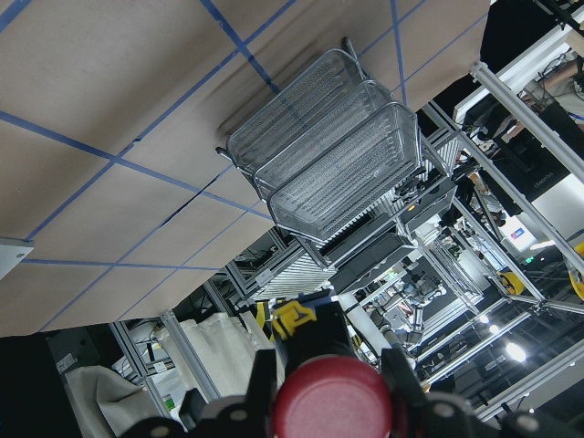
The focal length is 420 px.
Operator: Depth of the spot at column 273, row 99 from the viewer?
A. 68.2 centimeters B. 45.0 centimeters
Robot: A
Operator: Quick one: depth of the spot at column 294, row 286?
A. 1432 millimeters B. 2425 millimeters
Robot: B
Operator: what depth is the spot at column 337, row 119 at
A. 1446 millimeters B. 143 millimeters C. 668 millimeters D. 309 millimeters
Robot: C
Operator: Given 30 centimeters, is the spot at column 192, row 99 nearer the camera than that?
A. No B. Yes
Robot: A
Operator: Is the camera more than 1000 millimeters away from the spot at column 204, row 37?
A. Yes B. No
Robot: B
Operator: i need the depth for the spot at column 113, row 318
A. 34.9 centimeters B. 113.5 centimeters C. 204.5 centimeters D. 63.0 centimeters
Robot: B
